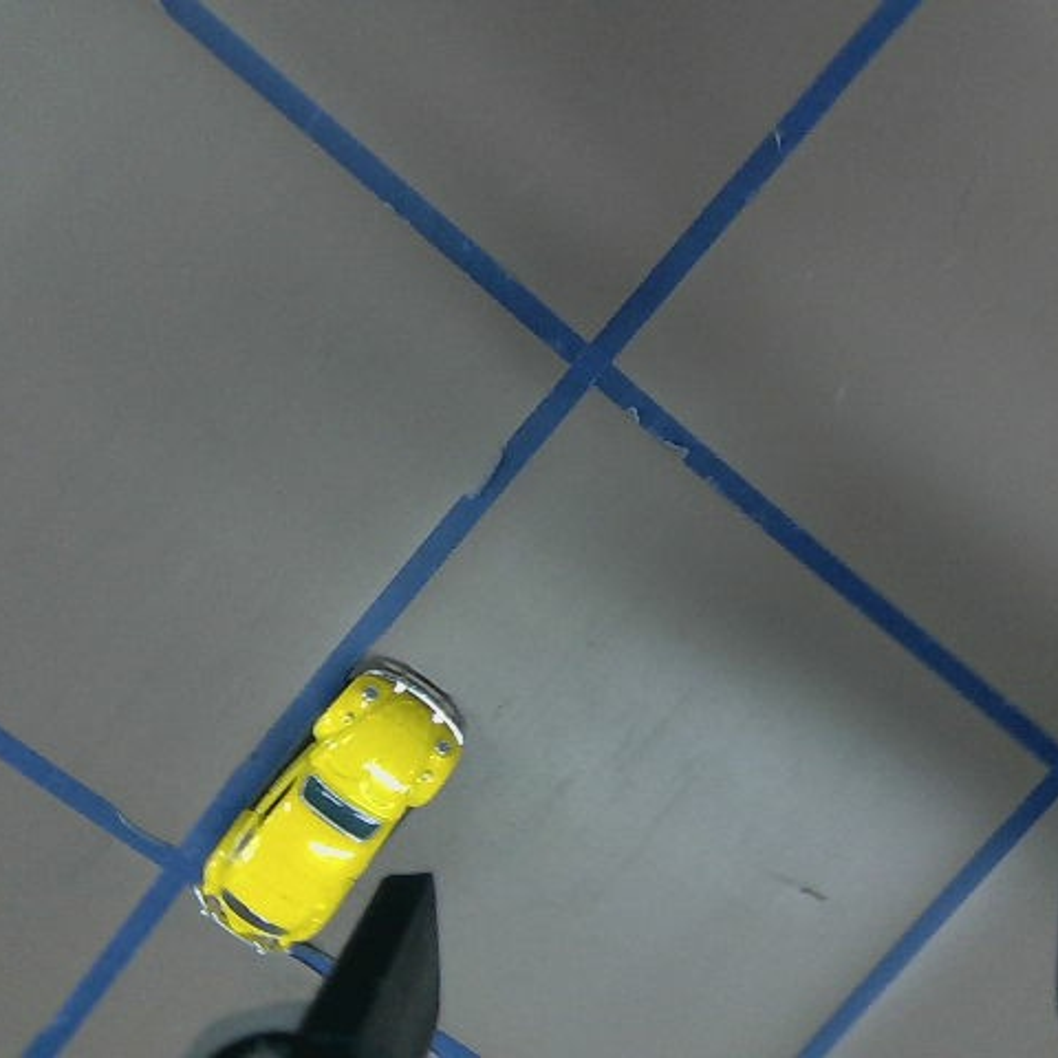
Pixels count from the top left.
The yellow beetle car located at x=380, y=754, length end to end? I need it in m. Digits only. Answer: 0.113
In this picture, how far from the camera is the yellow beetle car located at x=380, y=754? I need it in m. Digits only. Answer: 0.351
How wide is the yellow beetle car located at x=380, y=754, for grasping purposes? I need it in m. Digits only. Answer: 0.043
